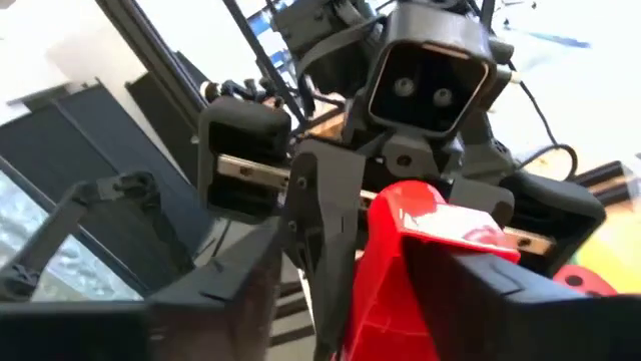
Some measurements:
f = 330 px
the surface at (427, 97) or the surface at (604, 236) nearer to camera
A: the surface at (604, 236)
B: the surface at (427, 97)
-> B: the surface at (427, 97)
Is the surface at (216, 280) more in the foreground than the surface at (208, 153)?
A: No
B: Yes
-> B: Yes
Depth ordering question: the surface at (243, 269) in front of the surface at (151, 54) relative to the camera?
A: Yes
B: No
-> A: Yes
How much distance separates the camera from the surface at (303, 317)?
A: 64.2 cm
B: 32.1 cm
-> A: 64.2 cm
